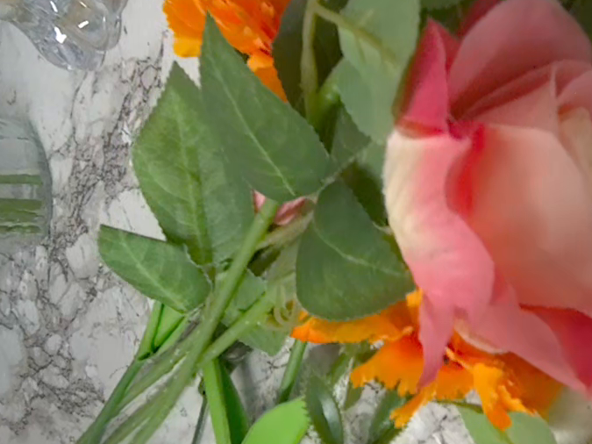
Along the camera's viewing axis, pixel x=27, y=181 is 39.9 centimeters out.
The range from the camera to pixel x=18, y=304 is 46.3 centimeters.
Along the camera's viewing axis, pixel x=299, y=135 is 15.6 centimeters out.
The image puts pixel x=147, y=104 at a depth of 32.0 centimeters.
